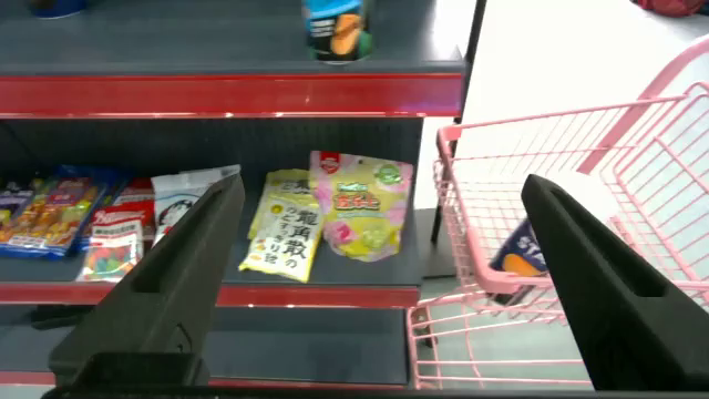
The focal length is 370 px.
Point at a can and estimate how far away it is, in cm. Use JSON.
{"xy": [336, 17], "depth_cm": 31.1}
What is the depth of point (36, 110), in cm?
36.8
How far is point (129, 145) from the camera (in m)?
0.80
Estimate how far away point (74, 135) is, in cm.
78.7
